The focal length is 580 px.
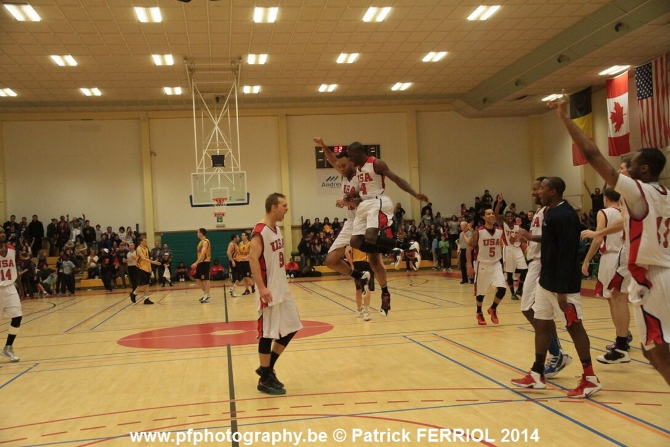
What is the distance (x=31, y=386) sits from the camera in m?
7.09

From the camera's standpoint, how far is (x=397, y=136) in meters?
31.1

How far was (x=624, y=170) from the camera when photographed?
189 inches

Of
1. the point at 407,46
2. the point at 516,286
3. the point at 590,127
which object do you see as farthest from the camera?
the point at 590,127

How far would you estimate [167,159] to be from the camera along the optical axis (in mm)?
29344

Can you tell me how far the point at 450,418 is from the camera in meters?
4.98

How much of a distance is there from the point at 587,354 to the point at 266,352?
129 inches

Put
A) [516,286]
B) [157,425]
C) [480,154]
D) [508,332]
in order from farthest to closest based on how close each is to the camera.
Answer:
1. [480,154]
2. [516,286]
3. [508,332]
4. [157,425]

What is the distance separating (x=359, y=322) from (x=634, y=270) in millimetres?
7427

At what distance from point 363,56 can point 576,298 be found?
18158 mm

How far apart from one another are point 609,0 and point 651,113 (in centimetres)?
488

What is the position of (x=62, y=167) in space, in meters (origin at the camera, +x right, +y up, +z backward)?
(-13.56, 2.77, -28.72)

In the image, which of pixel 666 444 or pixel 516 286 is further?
pixel 516 286

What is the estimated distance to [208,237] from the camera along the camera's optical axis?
1153 inches

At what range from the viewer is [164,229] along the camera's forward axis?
29.2m

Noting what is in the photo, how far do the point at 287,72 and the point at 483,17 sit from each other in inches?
338

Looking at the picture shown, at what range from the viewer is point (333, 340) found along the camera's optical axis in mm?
9367

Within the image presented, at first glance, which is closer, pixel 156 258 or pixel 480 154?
pixel 156 258

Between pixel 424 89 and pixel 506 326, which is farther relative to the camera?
pixel 424 89

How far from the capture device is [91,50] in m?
20.0

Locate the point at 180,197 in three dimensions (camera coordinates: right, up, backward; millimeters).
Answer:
(-7875, 1305, -29453)

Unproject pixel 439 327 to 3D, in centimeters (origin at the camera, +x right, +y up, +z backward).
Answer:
(185, -183, -1019)

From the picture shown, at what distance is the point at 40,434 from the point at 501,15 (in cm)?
1795
